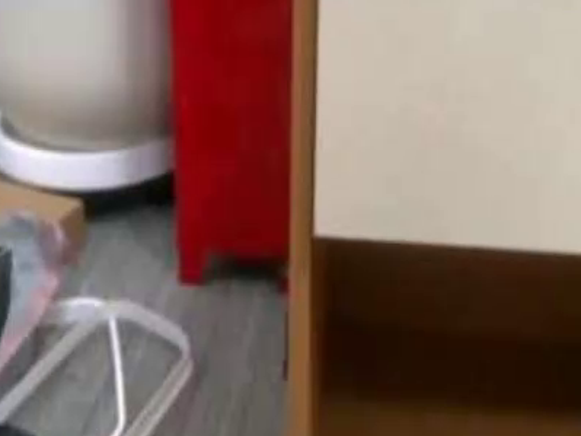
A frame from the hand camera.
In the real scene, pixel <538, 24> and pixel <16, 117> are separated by 87.1 cm, point to point.
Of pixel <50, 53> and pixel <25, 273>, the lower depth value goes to pixel <25, 273>.
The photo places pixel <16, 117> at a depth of 105.1 cm.
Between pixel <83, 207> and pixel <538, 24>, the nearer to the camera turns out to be pixel <538, 24>.
